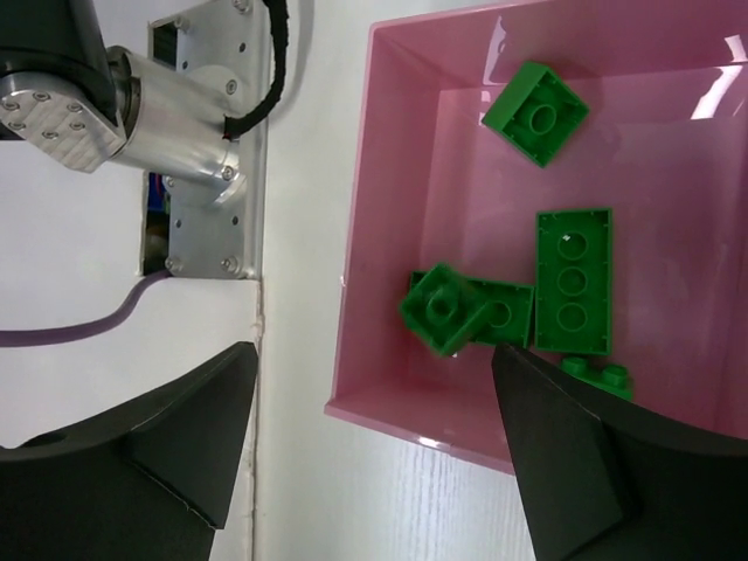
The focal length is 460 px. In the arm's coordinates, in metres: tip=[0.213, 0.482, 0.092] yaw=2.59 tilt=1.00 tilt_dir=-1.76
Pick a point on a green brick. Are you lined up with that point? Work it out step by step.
Green brick: at (535, 113)
Going straight down, the gripper lands at: (452, 339)
Offset right in the picture: about 0.041 m
Offset up in the picture: about 0.099 m
Picture right, in the arm's axes = (cos(yaw), sin(yaw)) = (cos(2.59), sin(2.59)) = (-0.852, 0.524)
Picture up, in the arm's axes = (-sin(yaw), cos(yaw)) = (-0.524, -0.852)
Move = offset right * picture right + offset up * picture up = 0.041 * (-0.852, 0.524) + 0.099 * (-0.524, -0.852) = (-0.087, -0.063) m
Goal = tip + move = (0.213, 0.482) + (-0.087, -0.063) = (0.126, 0.419) m
Length of the move = sqrt((-0.087)^2 + (-0.063)^2) = 0.107 m
Lined up (within 0.02 m)? 0.107 >= 0.02, so no
